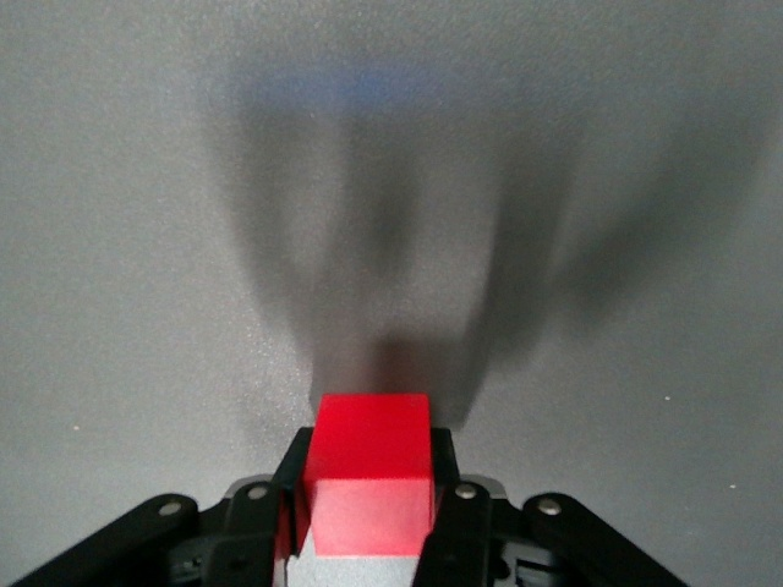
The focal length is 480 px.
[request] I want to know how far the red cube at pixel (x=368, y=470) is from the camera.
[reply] about 13.0 centimetres
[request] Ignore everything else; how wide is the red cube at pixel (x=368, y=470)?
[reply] about 3.5 centimetres
